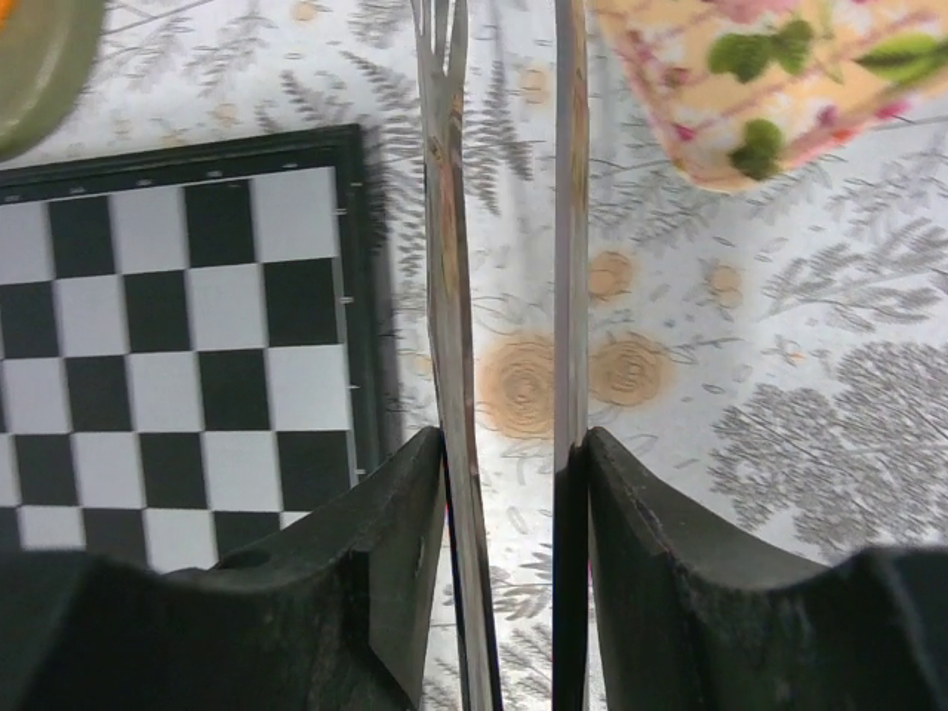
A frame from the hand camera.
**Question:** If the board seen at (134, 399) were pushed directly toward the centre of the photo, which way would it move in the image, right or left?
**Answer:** Right

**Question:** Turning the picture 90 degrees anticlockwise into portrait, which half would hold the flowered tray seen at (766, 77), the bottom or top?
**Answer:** Top

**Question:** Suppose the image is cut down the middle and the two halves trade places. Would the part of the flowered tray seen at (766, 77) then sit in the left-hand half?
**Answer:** Yes

